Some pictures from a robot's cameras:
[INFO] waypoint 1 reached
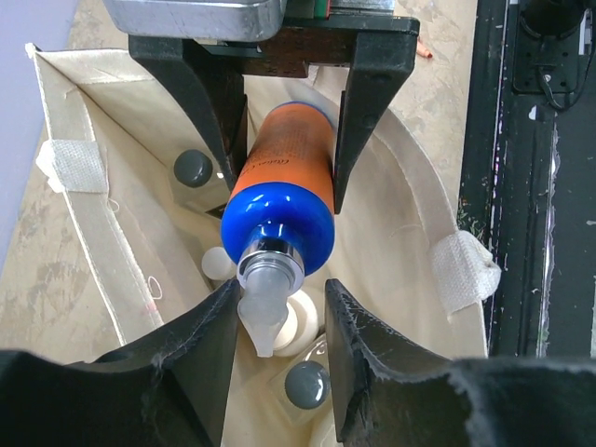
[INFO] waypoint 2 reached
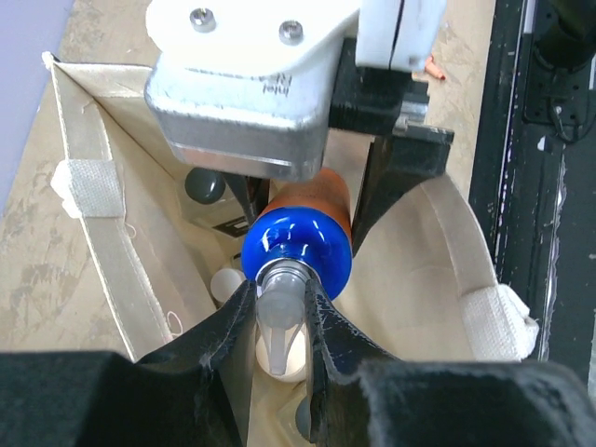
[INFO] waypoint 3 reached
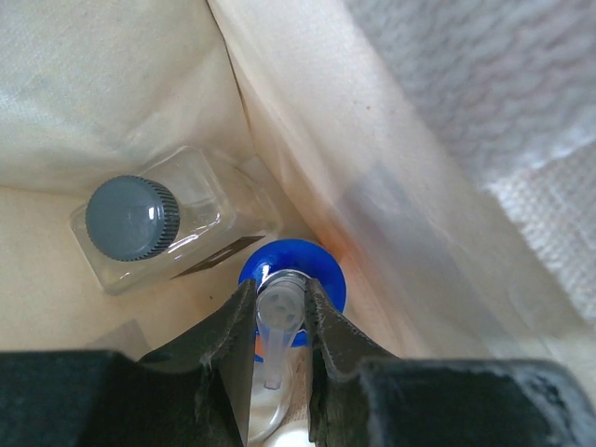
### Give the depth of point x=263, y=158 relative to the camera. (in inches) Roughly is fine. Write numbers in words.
Eleven inches

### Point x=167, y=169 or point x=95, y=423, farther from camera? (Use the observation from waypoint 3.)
Point x=167, y=169

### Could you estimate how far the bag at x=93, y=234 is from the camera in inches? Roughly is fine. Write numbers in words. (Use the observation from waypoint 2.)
Eight inches

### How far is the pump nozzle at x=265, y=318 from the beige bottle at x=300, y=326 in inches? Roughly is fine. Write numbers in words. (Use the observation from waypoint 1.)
Eight inches

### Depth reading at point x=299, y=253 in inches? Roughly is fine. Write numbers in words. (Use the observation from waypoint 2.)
Seven inches

